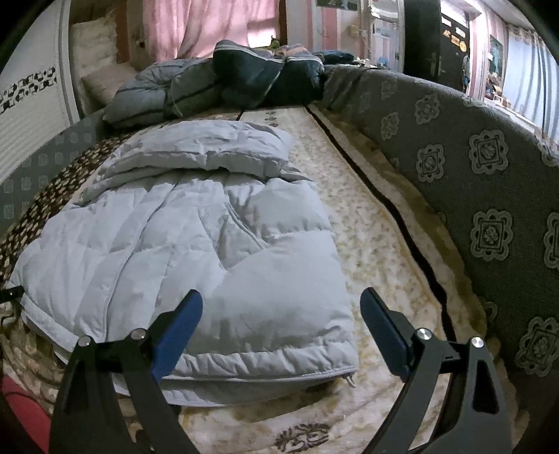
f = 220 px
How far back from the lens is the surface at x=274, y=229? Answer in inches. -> about 8.9 in
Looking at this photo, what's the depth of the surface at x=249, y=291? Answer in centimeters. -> about 16.4 cm
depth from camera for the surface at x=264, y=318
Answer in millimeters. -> about 147 mm
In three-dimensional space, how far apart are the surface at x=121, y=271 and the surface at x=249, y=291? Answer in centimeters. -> about 15.7 cm
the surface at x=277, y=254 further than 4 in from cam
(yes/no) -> yes
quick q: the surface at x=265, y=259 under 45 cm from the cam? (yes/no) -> yes
